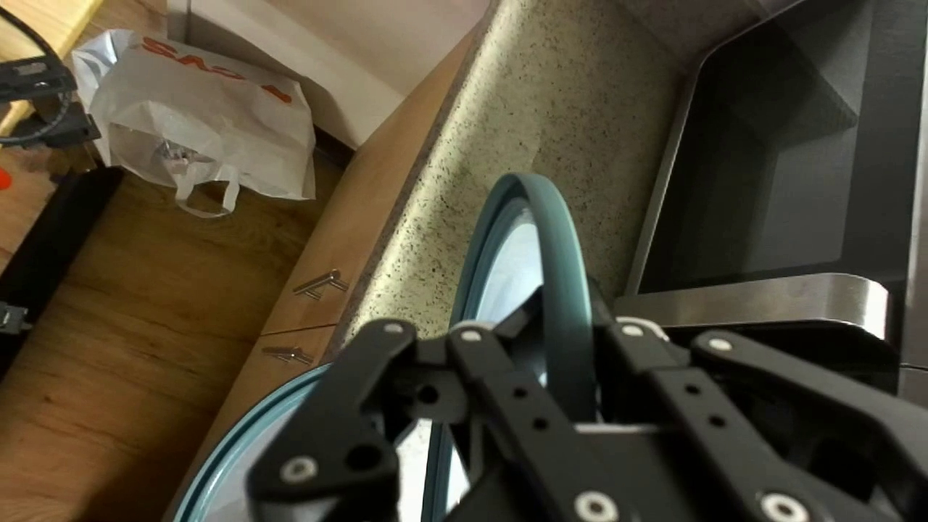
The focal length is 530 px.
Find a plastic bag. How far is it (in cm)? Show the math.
Pixel: (204, 118)
Endpoints: (174, 186), (215, 54)
Size in the image = √((215 - 174)² + (186 - 54)²) = 138 px
Physical size ≈ 25.5 cm
Distance = focal length × physical size / size in the image = 530 × 25.5 / 138 = 97.9 cm
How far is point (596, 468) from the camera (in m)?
0.08
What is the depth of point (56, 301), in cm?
99.5
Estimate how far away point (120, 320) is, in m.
1.04
